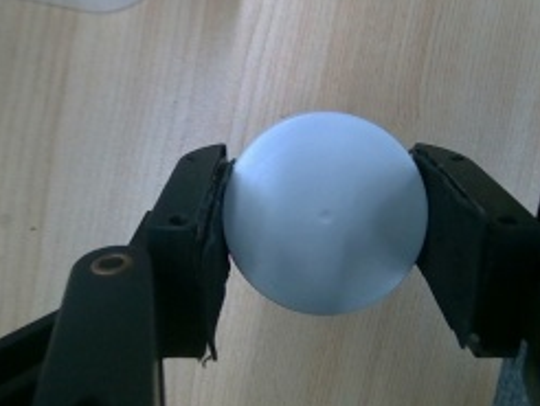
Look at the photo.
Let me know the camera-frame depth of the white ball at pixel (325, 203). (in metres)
0.086
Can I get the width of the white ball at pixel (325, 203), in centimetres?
3.8
